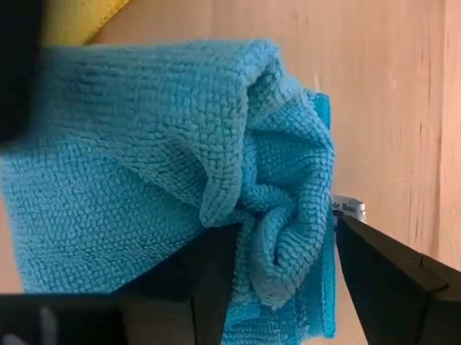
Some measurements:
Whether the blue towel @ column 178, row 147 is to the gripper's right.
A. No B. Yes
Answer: A
